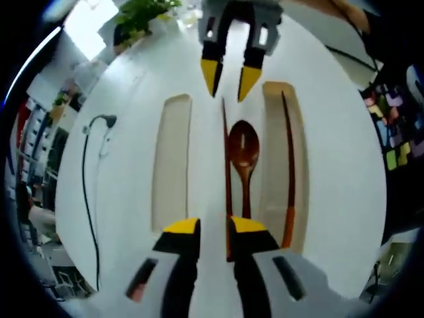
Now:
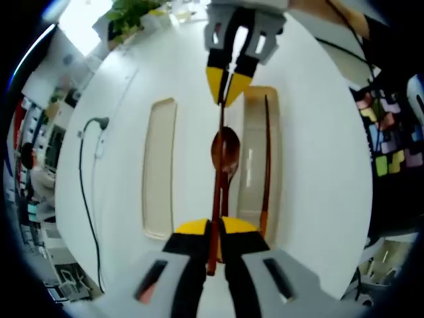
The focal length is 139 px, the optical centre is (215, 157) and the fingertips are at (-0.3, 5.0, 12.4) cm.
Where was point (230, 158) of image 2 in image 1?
[249, 152]
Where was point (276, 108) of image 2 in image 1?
[295, 104]
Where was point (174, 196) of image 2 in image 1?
[189, 194]
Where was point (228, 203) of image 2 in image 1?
[249, 199]
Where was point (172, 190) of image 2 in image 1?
[186, 188]
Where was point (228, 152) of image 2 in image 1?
[246, 145]
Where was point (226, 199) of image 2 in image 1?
[248, 195]
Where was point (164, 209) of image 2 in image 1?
[177, 209]
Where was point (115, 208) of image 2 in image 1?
[120, 208]
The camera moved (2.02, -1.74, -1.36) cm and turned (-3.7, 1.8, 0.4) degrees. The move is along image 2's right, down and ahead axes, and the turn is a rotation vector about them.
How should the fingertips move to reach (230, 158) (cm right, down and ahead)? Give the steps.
Match in image 1: (249, 152)
Lens distortion: small
Without the rotation = (249, 152) rotated by (3.7, -1.8, -0.4) degrees = (244, 143)
Parallax in y = 143 - 158 = -15 px
Pixels from centre = 143 - 157 = -14 px
Depth = (focal length * move down - pixels from centre * move ahead) / parallax = (139 * (-1.74) - (-14) * (-1.36)) / (-15) = (-241.86 - 19.04) / (-15) = -260.9 / (-15) = 17.4 cm
Right of the camera = (x - centre x) * depth / focal length = (230 - 215) * 17.4 / 139 = 1.9 cm
Down from the camera = (y - centre y) * depth / focal length = (158 - 157) * 17.4 / 139 = 0.1 cm
Offset = (right, down, depth) - fingertips = (1.9, 0.1, 17.4) - (-0.3, 5.0, 12.4) = (2.2, -4.9, 5.0) cm
Would the fingertips close on that exact spot? no
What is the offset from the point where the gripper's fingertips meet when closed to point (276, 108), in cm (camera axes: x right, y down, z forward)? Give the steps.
Match in image 1: (295, 104)
Lens distortion: too large to triangulate
Estimated depth: about 17.9 cm
Right of the camera: about 8.8 cm
Down from the camera: about -7.1 cm
Offset = (right, down, depth) - fingertips = (8.8, -7.1, 17.9) - (-0.3, 5.0, 12.4) = (9.1, -12.1, 5.5) cm
Would the fingertips close on that exact spot? no
